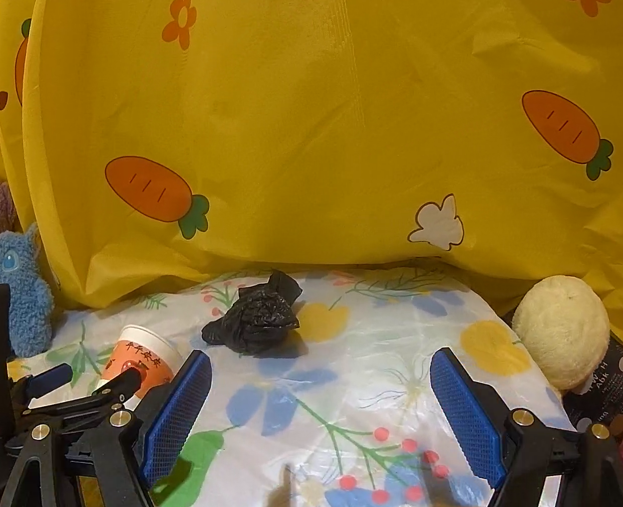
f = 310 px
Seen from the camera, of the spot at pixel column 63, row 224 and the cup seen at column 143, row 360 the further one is the spot at pixel column 63, row 224.
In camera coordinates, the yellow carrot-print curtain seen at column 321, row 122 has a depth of 252 millimetres.
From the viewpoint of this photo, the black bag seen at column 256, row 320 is 276 millimetres away.
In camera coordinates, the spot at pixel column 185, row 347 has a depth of 318 millimetres.
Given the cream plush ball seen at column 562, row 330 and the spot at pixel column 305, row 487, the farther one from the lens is the cream plush ball seen at column 562, row 330.
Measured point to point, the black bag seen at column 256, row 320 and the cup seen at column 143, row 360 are 110 millimetres apart.
